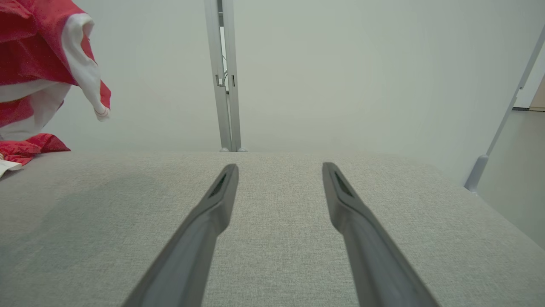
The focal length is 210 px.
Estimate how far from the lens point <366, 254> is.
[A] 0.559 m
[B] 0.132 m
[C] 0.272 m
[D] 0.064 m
D
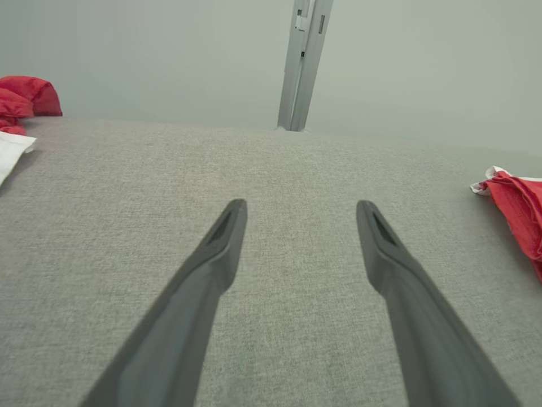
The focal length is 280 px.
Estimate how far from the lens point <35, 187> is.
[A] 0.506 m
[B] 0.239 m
B
